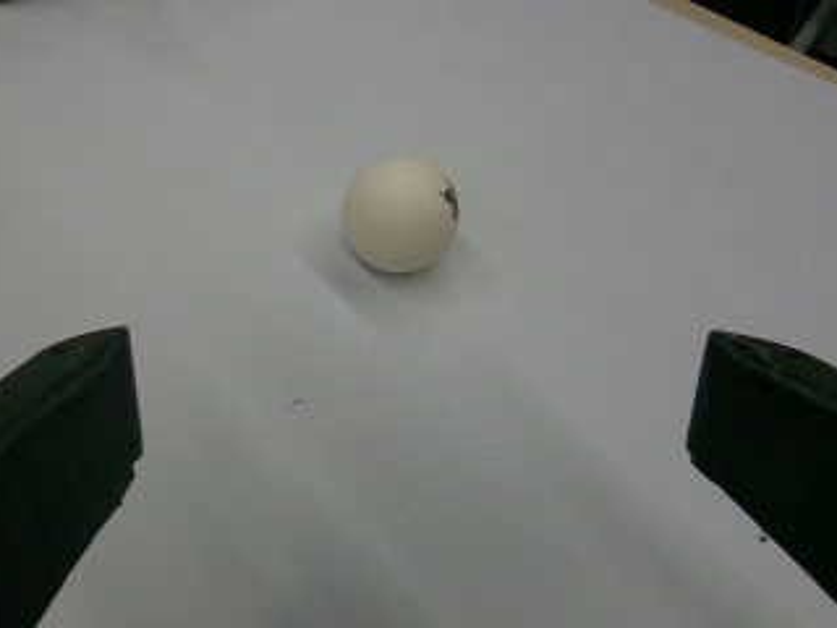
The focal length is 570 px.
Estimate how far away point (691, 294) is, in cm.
21.6
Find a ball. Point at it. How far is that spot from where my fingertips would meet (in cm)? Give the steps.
Where the fingertips would meet: at (410, 346), depth: about 11.2 cm
Ball: at (401, 213), depth: about 18.0 cm
Forward = object depth - fingertip depth = 18.0 - 11.2 = 6.8 cm
Right of the fingertips: about 0.3 cm
Down from the fingertips: about -3.8 cm
Total distance = sqrt(forward^2 + right^2 + down^2) = sqrt(6.8^2 + 0.3^2 + (-3.8)^2) = 7.8 cm
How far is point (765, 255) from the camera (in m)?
0.235
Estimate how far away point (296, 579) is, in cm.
13.9
